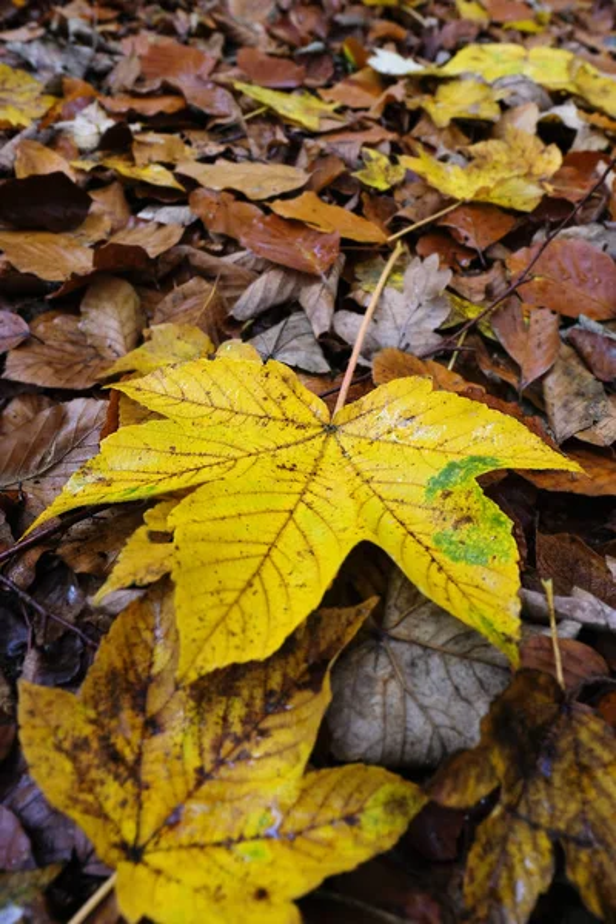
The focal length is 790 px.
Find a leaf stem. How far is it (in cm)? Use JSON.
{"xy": [365, 327], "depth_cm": 24.3}
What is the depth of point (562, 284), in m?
0.275
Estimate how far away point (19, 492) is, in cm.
21.7
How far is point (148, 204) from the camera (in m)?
0.327
